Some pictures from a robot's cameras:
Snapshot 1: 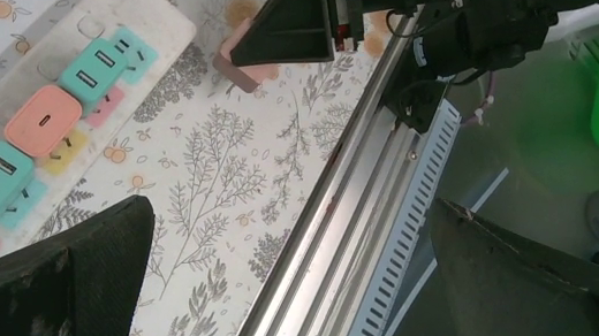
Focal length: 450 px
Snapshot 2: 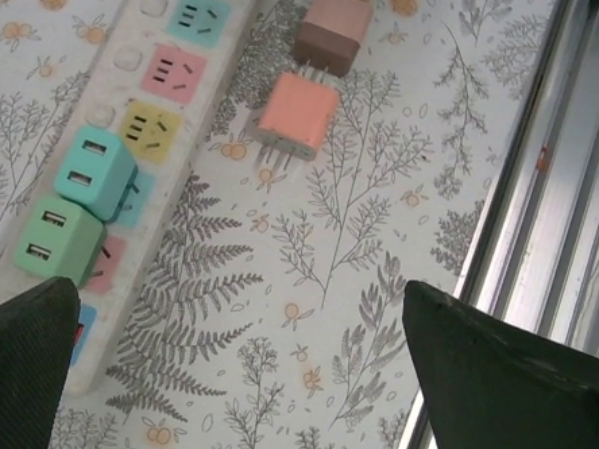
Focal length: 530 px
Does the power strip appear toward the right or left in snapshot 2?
Left
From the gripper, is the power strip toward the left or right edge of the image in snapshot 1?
Left
